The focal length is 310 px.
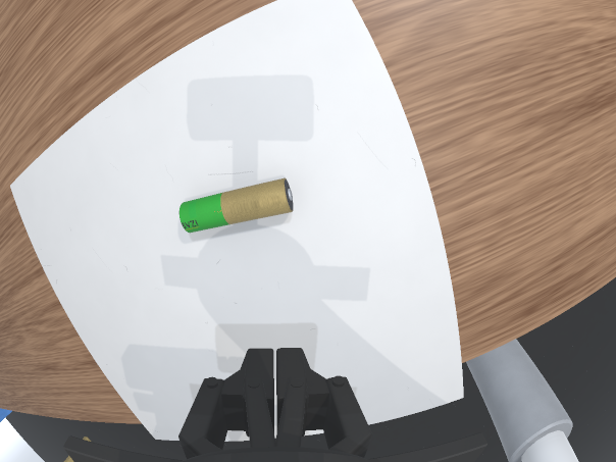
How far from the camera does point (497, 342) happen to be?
8.59 inches

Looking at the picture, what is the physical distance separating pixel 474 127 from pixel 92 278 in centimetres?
32.5

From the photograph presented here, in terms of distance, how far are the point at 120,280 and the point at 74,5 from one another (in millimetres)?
249

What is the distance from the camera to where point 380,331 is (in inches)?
8.64

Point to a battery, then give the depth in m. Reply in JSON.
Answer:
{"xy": [237, 206], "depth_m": 0.179}

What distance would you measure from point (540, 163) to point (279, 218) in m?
0.191

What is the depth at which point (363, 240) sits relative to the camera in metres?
0.201

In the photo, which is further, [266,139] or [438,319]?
[438,319]

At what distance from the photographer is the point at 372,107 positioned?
17.6cm

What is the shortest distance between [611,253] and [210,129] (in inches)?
13.83

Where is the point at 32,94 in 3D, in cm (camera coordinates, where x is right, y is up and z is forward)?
(-24.8, 12.8, 18.4)

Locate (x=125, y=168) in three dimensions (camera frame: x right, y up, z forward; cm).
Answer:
(-13.3, 4.6, 19.8)

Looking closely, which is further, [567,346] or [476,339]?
[567,346]

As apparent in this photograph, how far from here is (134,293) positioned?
0.228m

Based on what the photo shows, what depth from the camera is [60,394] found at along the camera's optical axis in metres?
0.301

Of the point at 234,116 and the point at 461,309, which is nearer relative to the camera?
the point at 234,116

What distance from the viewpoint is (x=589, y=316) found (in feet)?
3.372

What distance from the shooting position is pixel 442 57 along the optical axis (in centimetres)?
16.4
